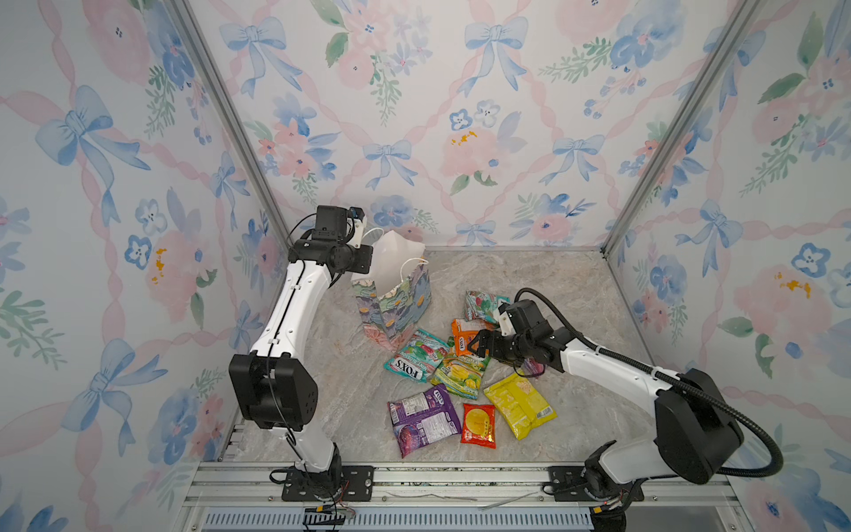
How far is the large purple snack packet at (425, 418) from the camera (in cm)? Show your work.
Actual size ~ 16.3 cm
Endpoints: (394, 429), (456, 408)
Size in the image = sqrt((456 - 394)**2 + (429 - 408)**2) = 65 px
Focal length ~ 330 px
Distance = focal length * actual size / size in the image = 330 * 16.3 / 65 = 82.8 cm
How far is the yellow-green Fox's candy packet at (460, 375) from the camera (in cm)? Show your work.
Actual size ~ 11.9 cm
Endpoints: (438, 369), (481, 381)
Size in the image = sqrt((481 - 438)**2 + (381 - 369)**2) = 45 px
Distance = focal length * actual size / size in the image = 330 * 11.9 / 45 = 87.3 cm
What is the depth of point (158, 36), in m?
0.66
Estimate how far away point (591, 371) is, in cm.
57.1
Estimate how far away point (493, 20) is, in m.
0.75
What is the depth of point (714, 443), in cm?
44.3
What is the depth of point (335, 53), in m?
0.79
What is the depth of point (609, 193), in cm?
108.6
